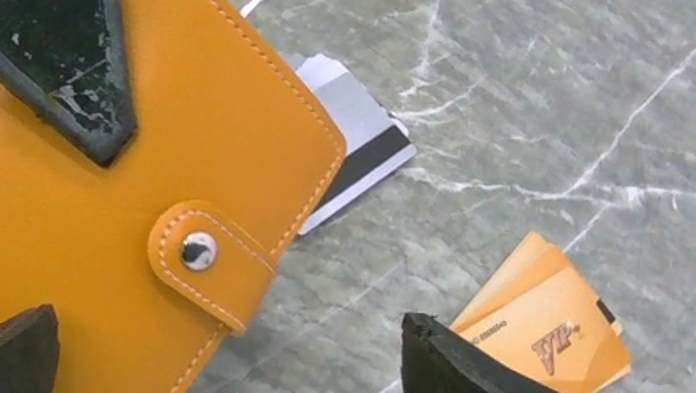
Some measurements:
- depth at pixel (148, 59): 15.5 centimeters.
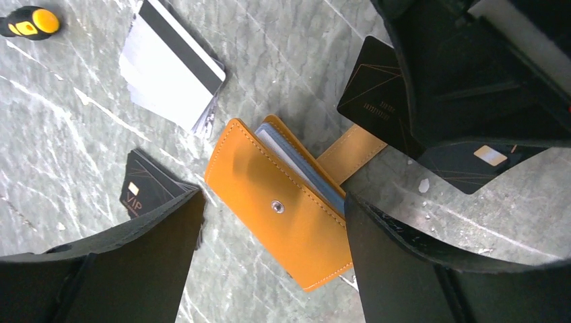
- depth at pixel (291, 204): 16.4 centimeters.
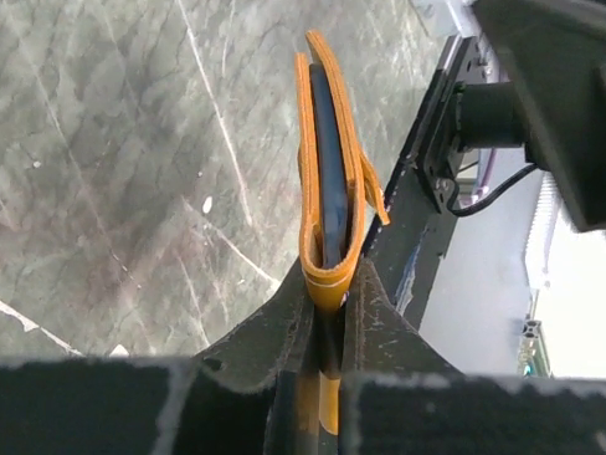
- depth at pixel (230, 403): 4.2 centimeters.
